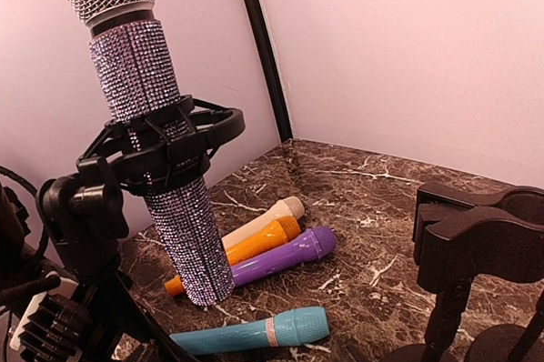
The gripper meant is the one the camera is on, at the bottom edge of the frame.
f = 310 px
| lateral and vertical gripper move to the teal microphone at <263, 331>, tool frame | right: 20 millimeters; down: 194 millimeters |
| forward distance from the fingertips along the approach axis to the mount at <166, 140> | 80 millimeters |
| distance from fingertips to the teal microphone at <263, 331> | 264 millimeters |
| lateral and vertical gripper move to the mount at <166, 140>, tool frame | left: 38 millimeters; up: 51 millimeters |
